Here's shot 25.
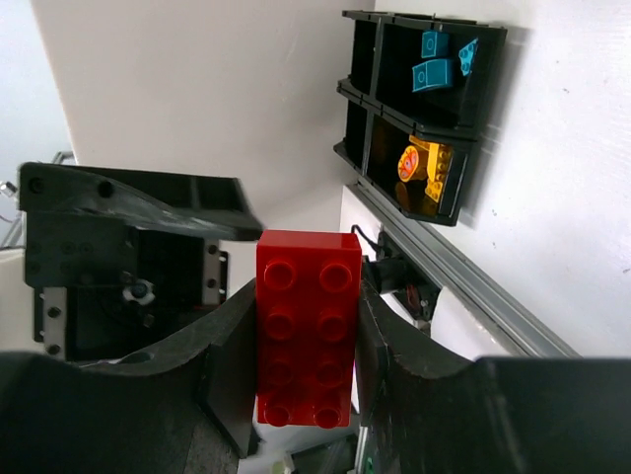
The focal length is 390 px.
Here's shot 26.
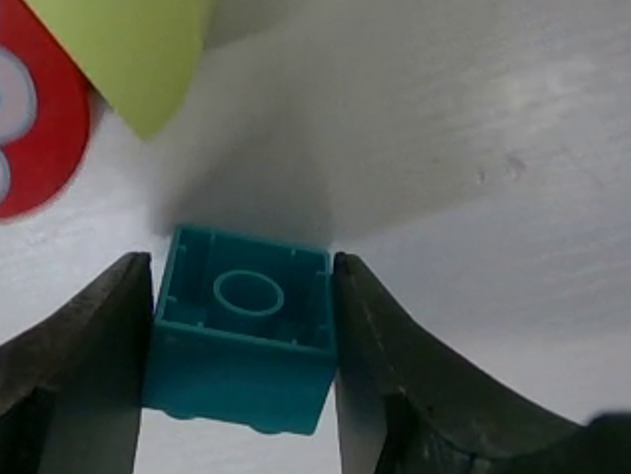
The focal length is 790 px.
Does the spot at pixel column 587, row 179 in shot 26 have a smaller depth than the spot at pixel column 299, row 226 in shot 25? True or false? true
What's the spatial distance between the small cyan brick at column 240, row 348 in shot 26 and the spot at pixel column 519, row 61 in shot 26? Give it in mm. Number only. 70
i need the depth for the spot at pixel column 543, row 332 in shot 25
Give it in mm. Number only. 440
